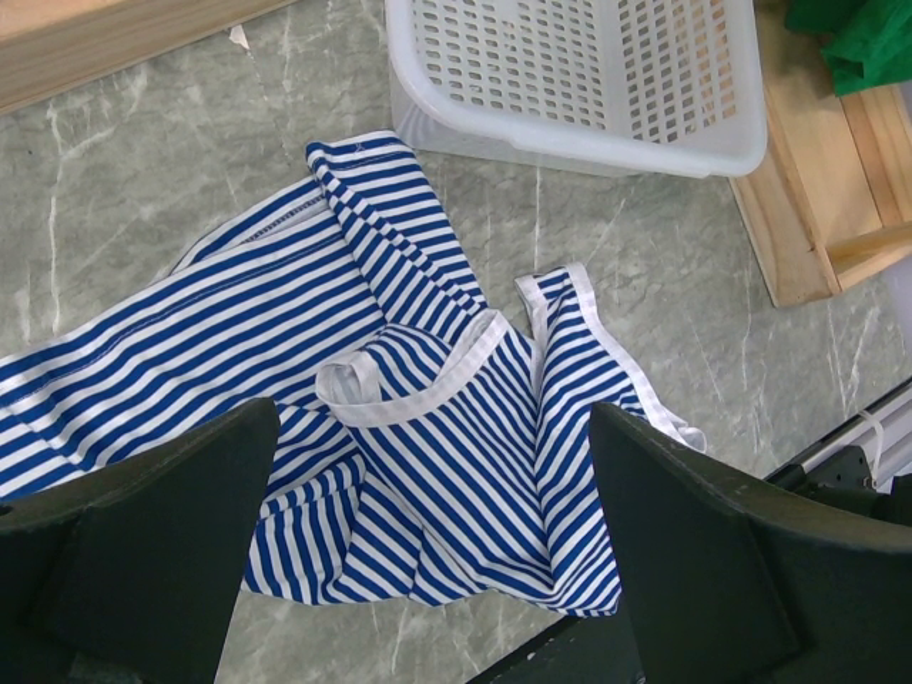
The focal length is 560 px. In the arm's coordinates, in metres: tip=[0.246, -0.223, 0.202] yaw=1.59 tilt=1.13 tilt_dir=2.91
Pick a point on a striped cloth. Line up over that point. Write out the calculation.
Striped cloth: at (432, 483)
Going straight down, the gripper lands at: (300, 429)
Error right in the picture ~ 0.064 m
Error up in the picture ~ -0.027 m
Picture right, in the arm's axes = (cos(yaw), sin(yaw)) = (cos(1.59), sin(1.59)) = (-0.019, 1.000)
Picture up, in the arm's axes = (-sin(yaw), cos(yaw)) = (-1.000, -0.019)
Move = error right * picture right + error up * picture up = 0.064 * (-0.019, 1.000) + (-0.027) * (-1.000, -0.019) = (0.026, 0.065) m
New position = tip + move = (0.246, -0.223) + (0.026, 0.065) = (0.272, -0.158) m
Length of the move = sqrt(0.026**2 + 0.065**2) = 0.070 m
Lined up to begin with (within 0.02 m)? 0.070 >= 0.02, so no
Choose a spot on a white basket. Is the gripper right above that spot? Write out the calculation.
White basket: at (590, 86)
Going straight down, the gripper lands at: (300, 429)
Error right in the picture ~ 0.208 m
Error up in the picture ~ 0.273 m
Picture right, in the arm's axes = (cos(yaw), sin(yaw)) = (cos(1.59), sin(1.59)) = (-0.019, 1.000)
Picture up, in the arm's axes = (-sin(yaw), cos(yaw)) = (-1.000, -0.019)
Move = error right * picture right + error up * picture up = 0.208 * (-0.019, 1.000) + 0.273 * (-1.000, -0.019) = (-0.277, 0.203) m
New position = tip + move = (0.246, -0.223) + (-0.277, 0.203) = (-0.031, -0.020) m
Length of the move = sqrt((-0.277)**2 + 0.203**2) = 0.343 m
Lined up (within 0.02 m)? 0.343 >= 0.02, so no
